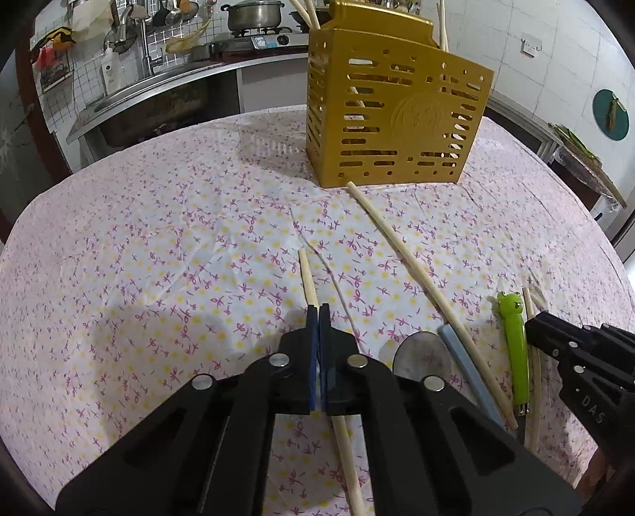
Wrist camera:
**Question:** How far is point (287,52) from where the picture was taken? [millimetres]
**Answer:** about 736 mm

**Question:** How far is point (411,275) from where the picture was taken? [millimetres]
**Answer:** about 151 mm

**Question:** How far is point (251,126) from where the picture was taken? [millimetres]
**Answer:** about 270 mm

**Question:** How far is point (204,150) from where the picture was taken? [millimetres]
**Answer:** about 233 mm

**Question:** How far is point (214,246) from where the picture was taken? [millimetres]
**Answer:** about 156 mm

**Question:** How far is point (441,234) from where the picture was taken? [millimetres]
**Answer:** about 175 mm

